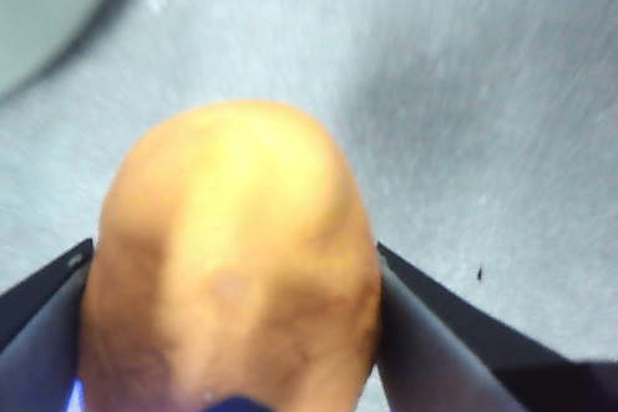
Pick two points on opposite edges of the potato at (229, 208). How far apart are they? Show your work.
Actual size ≈ 5.3 cm
Endpoints: (229, 101), (229, 396)
Size in the image = 396 - 101 = 295 px
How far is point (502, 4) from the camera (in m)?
0.264
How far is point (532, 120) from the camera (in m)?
0.258
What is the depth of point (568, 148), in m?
0.255
